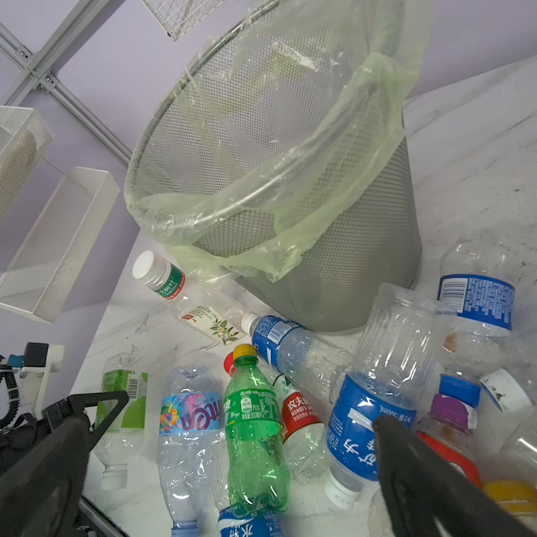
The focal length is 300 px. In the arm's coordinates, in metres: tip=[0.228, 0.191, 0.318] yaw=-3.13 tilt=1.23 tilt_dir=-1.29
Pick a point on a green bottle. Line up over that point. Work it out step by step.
Green bottle: pixel (259, 478)
Where the gripper would land: (417, 488)
Offset right in the picture ≈ -0.116 m
Offset up in the picture ≈ 0.008 m
Picture right, in the arm's axes = (cos(yaw), sin(yaw)) = (cos(-3.13), sin(-3.13)) = (-1.000, -0.012)
Picture up, in the arm's axes = (-sin(yaw), cos(yaw)) = (0.012, -1.000)
Move = offset right · picture right + offset up · picture up = -0.116 · (-1.000, -0.012) + 0.008 · (0.012, -1.000) = (0.116, -0.007) m
Goal = tip + move = (0.228, 0.191) + (0.116, -0.007) = (0.344, 0.184) m
Length of the move = √(0.116² + (-0.007)²) = 0.116 m
Lined up already (within 0.02 m)? 0.116 ≥ 0.02, so no
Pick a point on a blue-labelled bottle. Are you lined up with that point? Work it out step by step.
Blue-labelled bottle: pixel (406, 332)
Where the gripper would land: (417, 488)
Offset right in the picture ≈ 0.045 m (measured parallel to the ground, though from here the point appears left of the landing spot)
Offset up in the picture ≈ 0.101 m
Picture right, in the arm's axes = (cos(yaw), sin(yaw)) = (cos(-3.13), sin(-3.13)) = (-1.000, -0.012)
Picture up, in the arm's axes = (-sin(yaw), cos(yaw)) = (0.012, -1.000)
Move = offset right · picture right + offset up · picture up = 0.045 · (-1.000, -0.012) + 0.101 · (0.012, -1.000) = (-0.044, -0.102) m
Goal = tip + move = (0.228, 0.191) + (-0.044, -0.102) = (0.184, 0.089) m
Length of the move = √((-0.044)² + (-0.102)²) = 0.111 m
Lined up (within 0.02 m)? 0.111 ≥ 0.02, so no
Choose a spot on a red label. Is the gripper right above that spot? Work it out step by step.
Red label: pixel (298, 412)
Where the gripper would land: (417, 488)
Offset right in the picture ≈ -0.086 m
Offset up in the picture ≈ 0.066 m
Picture right, in the arm's axes = (cos(yaw), sin(yaw)) = (cos(-3.13), sin(-3.13)) = (-1.000, -0.012)
Picture up, in the arm's axes = (-sin(yaw), cos(yaw)) = (0.012, -1.000)
Move = offset right · picture right + offset up · picture up = -0.086 · (-1.000, -0.012) + 0.066 · (0.012, -1.000) = (0.087, -0.065) m
Goal = tip + move = (0.228, 0.191) + (0.087, -0.065) = (0.315, 0.126) m
Length of the move = √(0.087² + (-0.065)²) = 0.109 m
Lined up (within 0.02 m)? 0.109 ≥ 0.02, so no
